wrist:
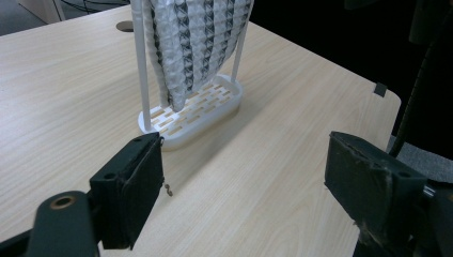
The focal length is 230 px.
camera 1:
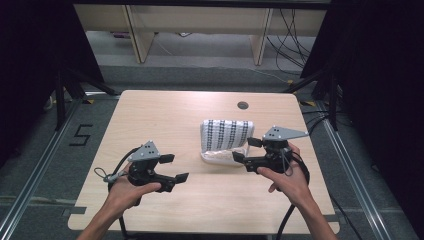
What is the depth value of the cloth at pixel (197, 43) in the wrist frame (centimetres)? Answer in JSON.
{"estimate_cm": 20.6}
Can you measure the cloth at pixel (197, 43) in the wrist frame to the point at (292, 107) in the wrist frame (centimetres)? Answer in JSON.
{"estimate_cm": 22.5}
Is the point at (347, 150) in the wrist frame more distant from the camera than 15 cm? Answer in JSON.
{"estimate": false}
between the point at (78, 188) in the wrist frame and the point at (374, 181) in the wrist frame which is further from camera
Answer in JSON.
{"estimate": "point at (78, 188) in the wrist frame"}
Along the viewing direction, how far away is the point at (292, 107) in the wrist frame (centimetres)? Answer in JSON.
{"estimate_cm": 38.2}
